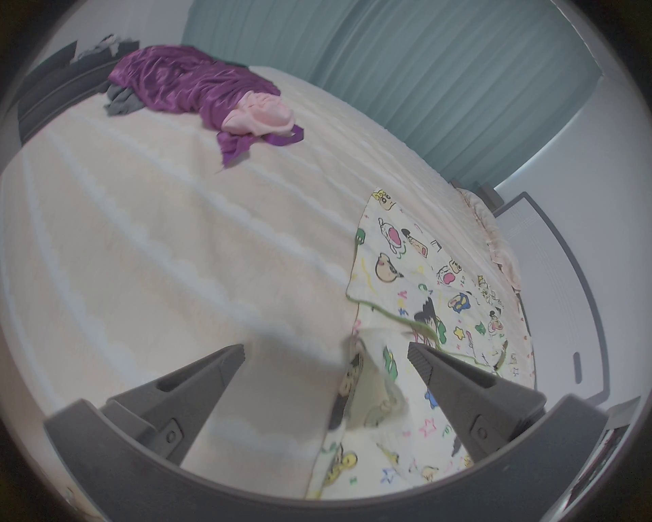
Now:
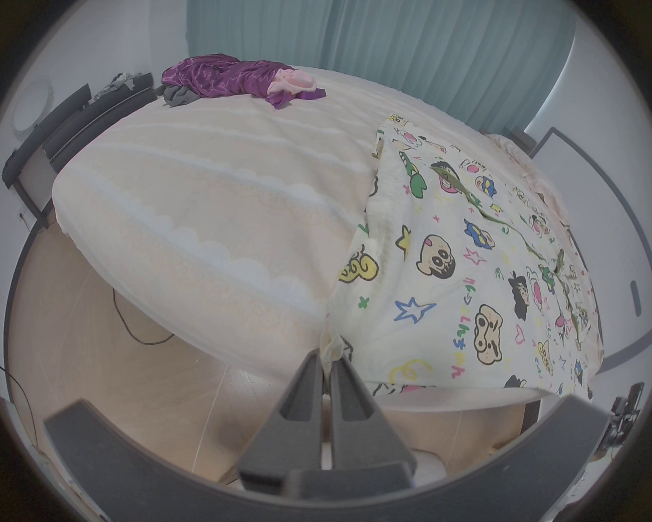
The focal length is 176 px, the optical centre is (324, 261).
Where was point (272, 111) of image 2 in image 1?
[214, 172]
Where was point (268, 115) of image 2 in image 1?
[204, 184]
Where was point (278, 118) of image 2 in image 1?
[216, 196]
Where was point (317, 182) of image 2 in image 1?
[255, 411]
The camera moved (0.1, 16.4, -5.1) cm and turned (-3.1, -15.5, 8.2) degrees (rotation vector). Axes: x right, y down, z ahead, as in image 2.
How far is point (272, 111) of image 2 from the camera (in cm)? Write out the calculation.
Same point in image 1: (214, 172)
Lens distortion: too large to triangulate
Depth by eye ≈ 24.0 cm
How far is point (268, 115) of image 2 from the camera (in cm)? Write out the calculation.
Same point in image 1: (204, 184)
Lens distortion: too large to triangulate
Depth by eye ≈ 22.9 cm
